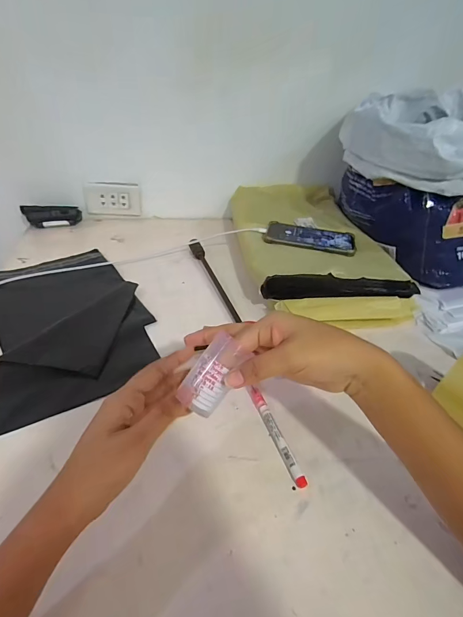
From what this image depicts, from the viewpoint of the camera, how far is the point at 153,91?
0.671m

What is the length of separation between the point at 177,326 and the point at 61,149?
501 mm

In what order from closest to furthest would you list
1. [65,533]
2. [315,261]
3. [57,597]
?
[65,533] < [57,597] < [315,261]

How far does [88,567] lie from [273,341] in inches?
9.20

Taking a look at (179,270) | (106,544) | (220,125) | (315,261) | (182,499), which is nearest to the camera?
(106,544)

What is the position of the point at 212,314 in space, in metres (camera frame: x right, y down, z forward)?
(-0.030, 0.010, 0.519)

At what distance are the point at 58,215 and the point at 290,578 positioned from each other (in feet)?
2.443

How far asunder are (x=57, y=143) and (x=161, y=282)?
1.322ft

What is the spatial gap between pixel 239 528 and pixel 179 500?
0.059 meters

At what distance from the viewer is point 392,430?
258 mm

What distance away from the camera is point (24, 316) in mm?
475

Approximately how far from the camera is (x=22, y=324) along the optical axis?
0.463 metres

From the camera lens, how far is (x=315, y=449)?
1.159 ft

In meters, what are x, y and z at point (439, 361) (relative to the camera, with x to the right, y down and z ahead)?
(0.309, 0.078, 0.481)

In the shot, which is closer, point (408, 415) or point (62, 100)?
point (408, 415)

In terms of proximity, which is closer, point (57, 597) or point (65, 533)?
point (65, 533)

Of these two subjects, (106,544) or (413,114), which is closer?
(106,544)

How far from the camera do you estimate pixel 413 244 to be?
58.7 cm

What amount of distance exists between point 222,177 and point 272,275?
359mm

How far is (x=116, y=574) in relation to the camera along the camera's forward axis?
0.255 metres

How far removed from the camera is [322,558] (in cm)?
27.4

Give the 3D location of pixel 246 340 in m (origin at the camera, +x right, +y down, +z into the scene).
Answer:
(0.013, 0.026, 0.267)

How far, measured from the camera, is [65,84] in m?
0.637
